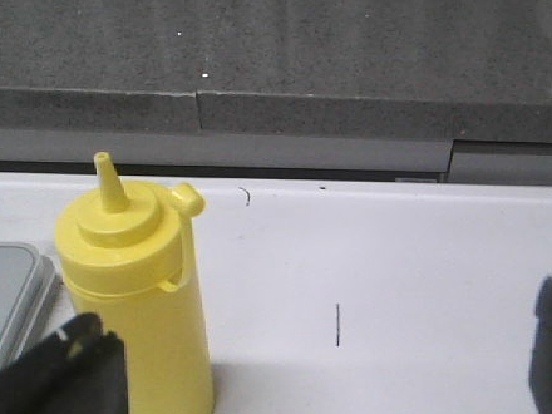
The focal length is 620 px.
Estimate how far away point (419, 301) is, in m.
0.465
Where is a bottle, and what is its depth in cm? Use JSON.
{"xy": [123, 236], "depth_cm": 27.3}
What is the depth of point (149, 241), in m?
0.279
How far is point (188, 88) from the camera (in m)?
0.517
